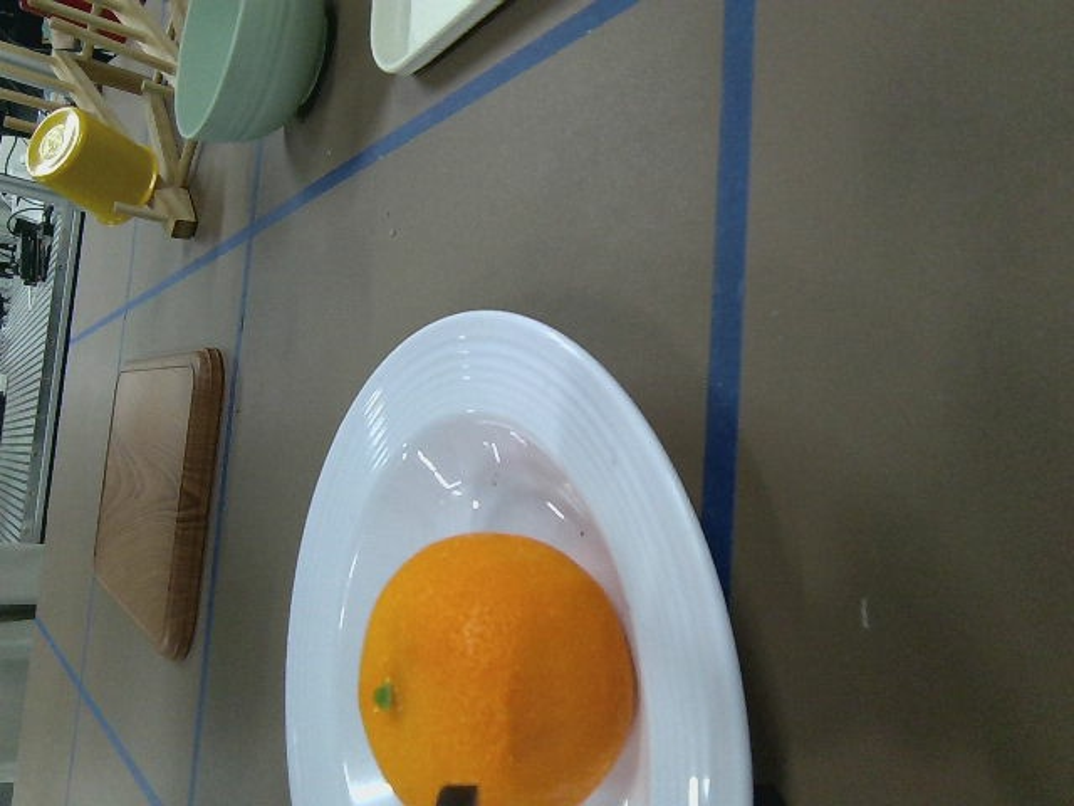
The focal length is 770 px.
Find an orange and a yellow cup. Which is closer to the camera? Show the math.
Orange: at (497, 670), depth ≈ 17.5 cm
Yellow cup: at (88, 160), depth ≈ 60.0 cm
Compare the depths: 17.5 < 60.0
Answer: orange
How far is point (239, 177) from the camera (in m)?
0.559
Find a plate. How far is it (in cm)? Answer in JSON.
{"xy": [490, 427], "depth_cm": 23.0}
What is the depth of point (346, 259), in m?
0.393
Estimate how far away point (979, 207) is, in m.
0.153
